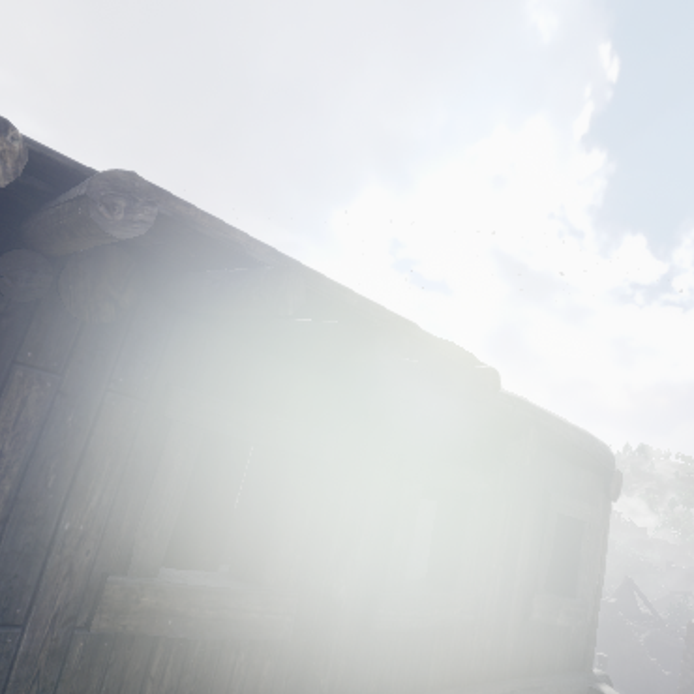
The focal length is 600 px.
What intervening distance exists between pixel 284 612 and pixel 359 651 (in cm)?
95

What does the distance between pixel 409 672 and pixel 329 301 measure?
365 centimetres

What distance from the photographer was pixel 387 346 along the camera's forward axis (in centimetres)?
330

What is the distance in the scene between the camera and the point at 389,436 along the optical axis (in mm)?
5061

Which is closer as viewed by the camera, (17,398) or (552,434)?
(17,398)

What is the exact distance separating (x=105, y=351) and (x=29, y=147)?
59.5 inches

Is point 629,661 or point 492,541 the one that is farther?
point 629,661

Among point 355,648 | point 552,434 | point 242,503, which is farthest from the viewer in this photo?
point 242,503

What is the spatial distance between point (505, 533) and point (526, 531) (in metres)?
0.39

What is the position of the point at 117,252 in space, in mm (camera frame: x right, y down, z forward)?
(-1241, -517, 3650)

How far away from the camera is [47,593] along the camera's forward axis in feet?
11.2

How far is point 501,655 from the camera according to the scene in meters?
5.90

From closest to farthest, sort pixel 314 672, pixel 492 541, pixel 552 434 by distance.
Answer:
1. pixel 314 672
2. pixel 492 541
3. pixel 552 434

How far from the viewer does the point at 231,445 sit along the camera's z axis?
648 centimetres

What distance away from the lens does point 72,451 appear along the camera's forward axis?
3547 millimetres

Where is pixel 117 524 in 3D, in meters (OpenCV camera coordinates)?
(-1.27, 1.03, 3.66)

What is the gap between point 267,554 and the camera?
422 cm

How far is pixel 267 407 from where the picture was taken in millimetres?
4367

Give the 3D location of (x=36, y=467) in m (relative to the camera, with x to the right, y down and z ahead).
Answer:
(-1.58, 0.65, 3.43)

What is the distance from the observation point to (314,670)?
14.4 ft

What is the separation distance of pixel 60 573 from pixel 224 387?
1370 millimetres

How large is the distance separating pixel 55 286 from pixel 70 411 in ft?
2.23

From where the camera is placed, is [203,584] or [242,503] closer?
[203,584]
